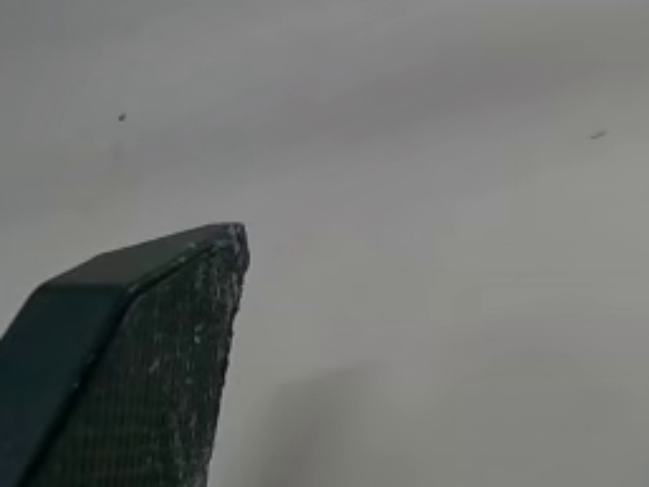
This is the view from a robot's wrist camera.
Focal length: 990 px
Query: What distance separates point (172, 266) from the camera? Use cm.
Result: Its depth is about 8.8 cm.
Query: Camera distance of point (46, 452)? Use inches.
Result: Close to 2.6 in.
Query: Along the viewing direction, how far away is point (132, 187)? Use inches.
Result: About 5.9 in from the camera.
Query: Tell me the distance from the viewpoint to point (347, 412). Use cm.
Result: It's roughly 11.7 cm from the lens.
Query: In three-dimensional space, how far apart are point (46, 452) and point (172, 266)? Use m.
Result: roughly 0.026 m
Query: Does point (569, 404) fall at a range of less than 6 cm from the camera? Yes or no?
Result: No
